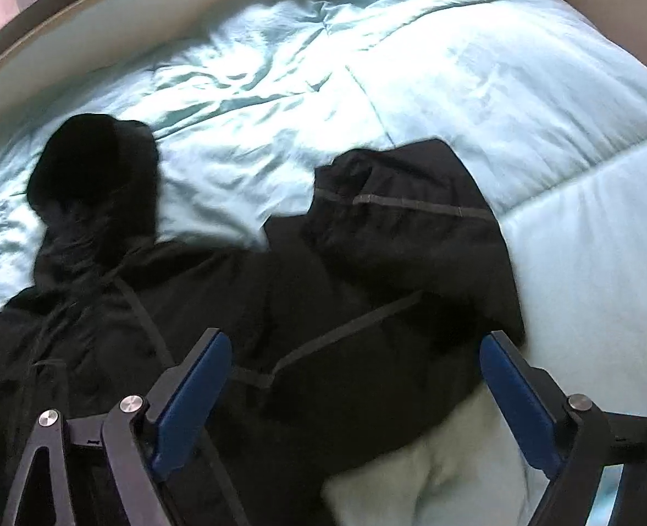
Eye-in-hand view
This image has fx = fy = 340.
Input: Find the depth of the spot at (391, 249).
1: 0.494 m
2: 0.260 m
3: 0.940 m
Output: 2
Input: What's the distance from my viewpoint to the spot at (219, 243)?
1: 0.183 m
2: 0.393 m
3: 0.268 m
4: 0.577 m
Output: 2
Input: If I drew a straight line from the spot at (248, 345) to the spot at (247, 110), how long would it be?
1: 0.387 m
2: 0.108 m
3: 0.205 m
4: 0.057 m
Output: 1
Input: distance from camera to the spot at (248, 345)?
1: 0.165 m
2: 0.088 m
3: 0.582 m
4: 0.310 m
Output: 4
